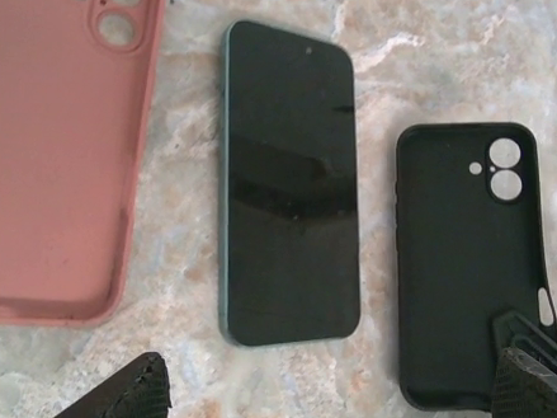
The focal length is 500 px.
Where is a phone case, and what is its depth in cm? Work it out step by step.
Location: (468, 245)
Edge pixels: (473, 125), (478, 409)
Span in the image = sqrt((478 - 473)^2 + (409 - 125)^2) = 284 px
True span: about 15.2 cm
Depth = focal length * true span / span in the image = 500 * 15.2 / 284 = 26.8 cm
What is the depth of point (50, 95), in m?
0.184
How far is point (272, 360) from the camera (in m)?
0.222
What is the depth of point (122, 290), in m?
0.183
